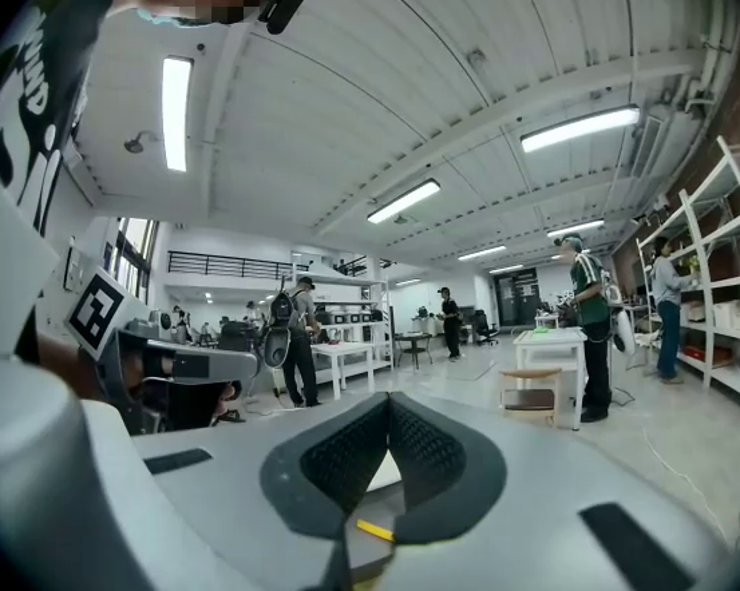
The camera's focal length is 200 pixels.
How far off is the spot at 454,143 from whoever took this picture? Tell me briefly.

It's about 5.4 feet away.

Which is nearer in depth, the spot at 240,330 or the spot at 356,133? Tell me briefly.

The spot at 356,133, it seems.

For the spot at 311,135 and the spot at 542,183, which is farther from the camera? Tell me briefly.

Probably the spot at 542,183.

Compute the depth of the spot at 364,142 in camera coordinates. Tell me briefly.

6.3 feet, roughly.

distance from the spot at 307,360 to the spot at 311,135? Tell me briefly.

The distance is about 8.1 feet.

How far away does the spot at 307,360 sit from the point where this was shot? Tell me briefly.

7.3 feet or so.

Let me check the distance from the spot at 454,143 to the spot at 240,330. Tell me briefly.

10.2 feet

